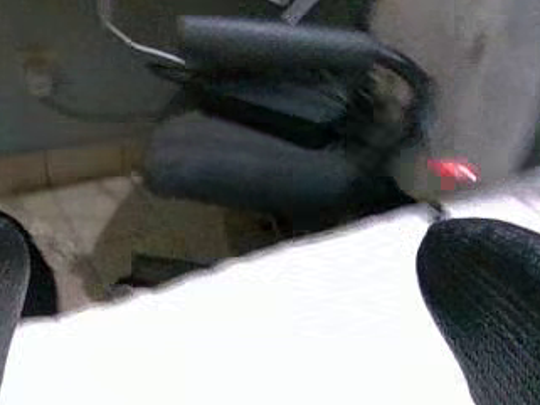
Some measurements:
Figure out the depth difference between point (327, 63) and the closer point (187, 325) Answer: 29.1 centimetres
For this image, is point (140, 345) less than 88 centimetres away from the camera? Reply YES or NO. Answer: YES
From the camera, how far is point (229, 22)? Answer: 74.5 centimetres
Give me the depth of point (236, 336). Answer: 46.2 centimetres
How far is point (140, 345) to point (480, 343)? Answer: 37.8 centimetres
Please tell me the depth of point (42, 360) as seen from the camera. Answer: 42.6 centimetres
